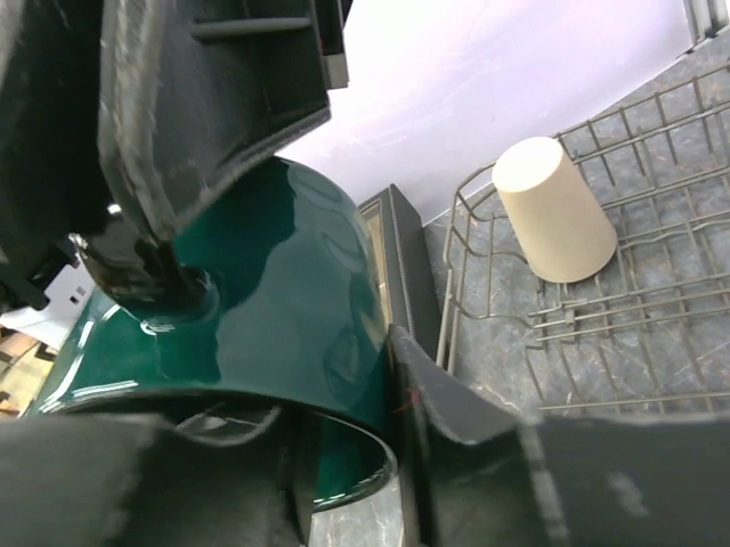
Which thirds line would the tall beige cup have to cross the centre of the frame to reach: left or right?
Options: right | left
left
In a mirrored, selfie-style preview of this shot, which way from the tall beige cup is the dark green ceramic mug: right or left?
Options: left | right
right
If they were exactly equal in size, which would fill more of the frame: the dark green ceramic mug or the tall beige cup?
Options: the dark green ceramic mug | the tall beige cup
the dark green ceramic mug
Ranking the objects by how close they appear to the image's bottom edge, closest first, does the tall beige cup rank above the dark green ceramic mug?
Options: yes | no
no
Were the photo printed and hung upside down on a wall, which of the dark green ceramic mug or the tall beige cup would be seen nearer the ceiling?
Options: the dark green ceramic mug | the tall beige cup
the dark green ceramic mug
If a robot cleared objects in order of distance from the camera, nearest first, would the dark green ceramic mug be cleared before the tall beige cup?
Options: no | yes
yes
